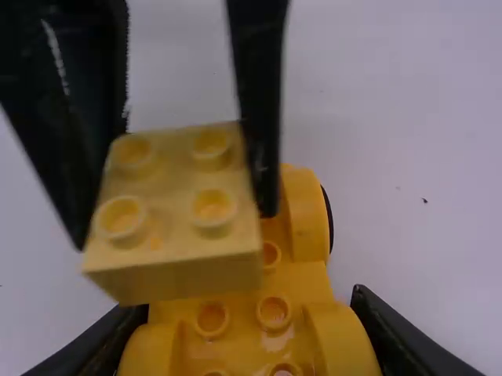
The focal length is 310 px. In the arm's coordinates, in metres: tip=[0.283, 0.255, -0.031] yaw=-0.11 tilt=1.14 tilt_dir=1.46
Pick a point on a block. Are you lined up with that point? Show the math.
Block: pixel (175, 234)
Going straight down, the gripper lands at: (254, 304)
Gap right in the image ~ -0.015 m
Gap up in the image ~ -0.003 m
Image right, in the arm's axes = (cos(yaw), sin(yaw)) = (cos(-0.11), sin(-0.11)) = (0.994, -0.110)
Image up, in the arm's axes = (-sin(yaw), cos(yaw)) = (0.110, 0.994)
Move = gap right * image right + gap up * image up = -0.015 * (0.994, -0.110) + (-0.003) * (0.110, 0.994) = (-0.015, -0.001) m
Goal = tip + move = (0.283, 0.255) + (-0.015, -0.001) = (0.268, 0.254) m
Distance to move = sqrt((-0.015)**2 + (-0.001)**2) = 0.015 m
Lined up (within 0.02 m)? 0.015 < 0.02, so yes
